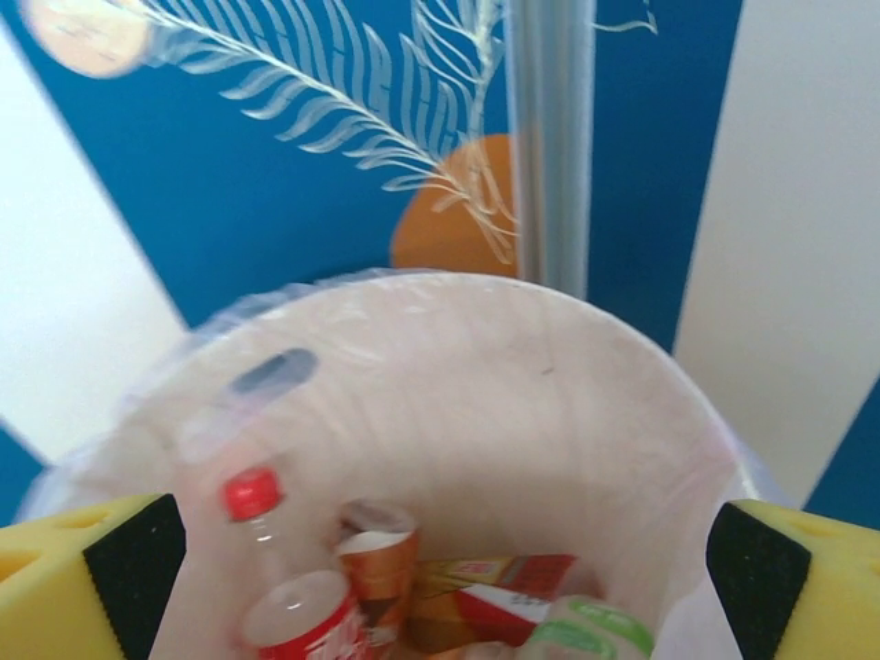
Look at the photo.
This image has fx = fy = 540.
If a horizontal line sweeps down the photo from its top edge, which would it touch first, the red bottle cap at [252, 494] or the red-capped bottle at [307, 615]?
the red bottle cap
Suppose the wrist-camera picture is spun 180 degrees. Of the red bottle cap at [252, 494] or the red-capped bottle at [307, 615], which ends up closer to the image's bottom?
the red bottle cap
